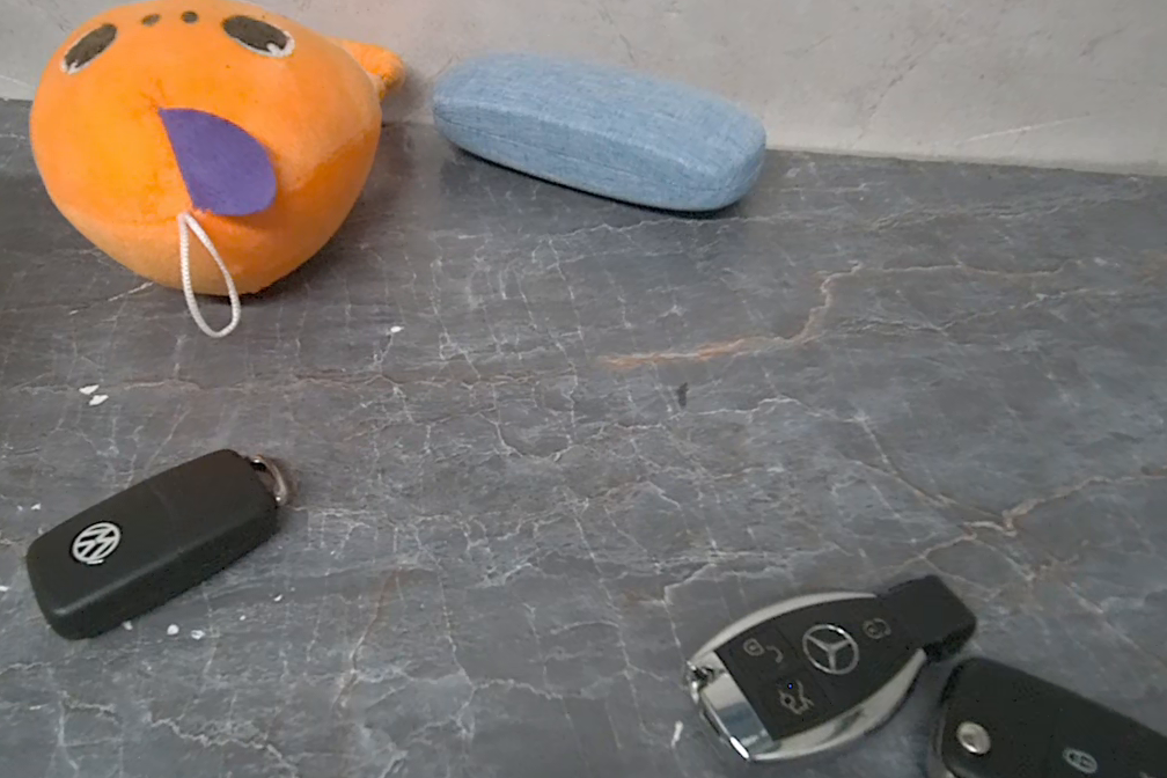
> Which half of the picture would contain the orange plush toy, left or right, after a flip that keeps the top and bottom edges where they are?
right
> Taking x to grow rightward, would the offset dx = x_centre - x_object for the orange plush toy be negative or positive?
positive
